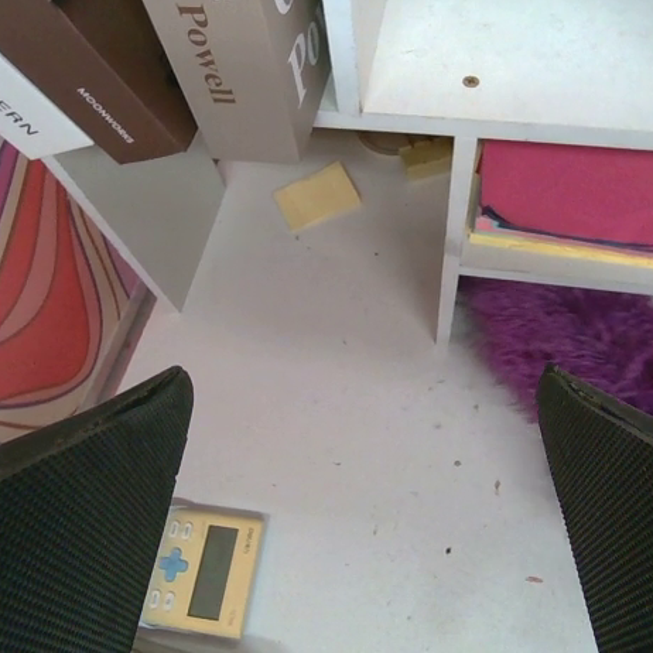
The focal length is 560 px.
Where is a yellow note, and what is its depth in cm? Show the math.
Pixel: (327, 194)
Edges: (284, 215), (351, 182)
Apparent span = sqrt((351 - 284)^2 + (215 - 182)^2) = 75 px
Actual span ≈ 7.4 cm
Depth = focal length * actual span / apparent span = 560 * 7.4 / 75 = 55.3 cm
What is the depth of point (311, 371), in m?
0.47
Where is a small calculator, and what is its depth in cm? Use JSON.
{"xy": [204, 571], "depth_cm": 38.8}
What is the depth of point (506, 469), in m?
0.42
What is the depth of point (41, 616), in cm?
8.1
